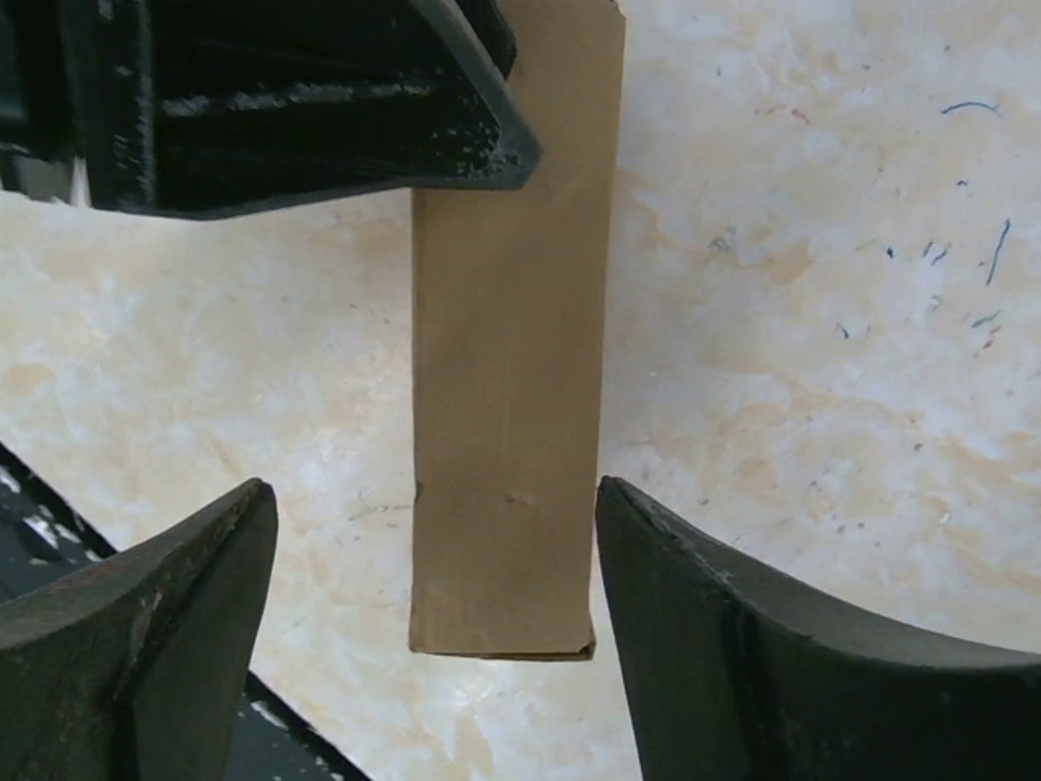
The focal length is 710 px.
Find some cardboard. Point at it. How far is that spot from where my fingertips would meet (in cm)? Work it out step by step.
Where the fingertips would meet: at (435, 492), depth ≈ 14.9 cm
Cardboard: at (508, 244), depth ≈ 18.0 cm
Forward = object depth − fingertip depth = 18.0 − 14.9 = 3.1 cm
Right of the fingertips ≈ 1.8 cm
Down from the fingertips ≈ -5.9 cm
Distance = √(forward² + right² + down²) = √(3.1² + 1.8² + (-5.9)²) = 6.9 cm
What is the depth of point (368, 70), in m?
0.118
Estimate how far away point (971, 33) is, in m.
0.256
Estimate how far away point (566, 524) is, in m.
0.189
